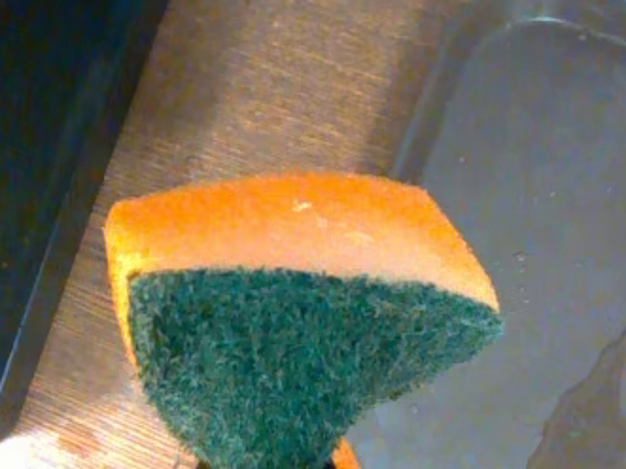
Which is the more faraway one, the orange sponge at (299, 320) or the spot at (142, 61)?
I think the spot at (142, 61).
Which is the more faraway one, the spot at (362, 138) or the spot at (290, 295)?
I think the spot at (362, 138).
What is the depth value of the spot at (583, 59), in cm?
27.0 cm, roughly.
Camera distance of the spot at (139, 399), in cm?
Somewhere near 26.2 cm.
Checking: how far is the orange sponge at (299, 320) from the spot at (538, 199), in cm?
Around 22.5 cm, point to point.
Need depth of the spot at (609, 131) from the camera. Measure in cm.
Roughly 26.6 cm.
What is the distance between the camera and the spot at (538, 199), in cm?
The depth is 26.4 cm.
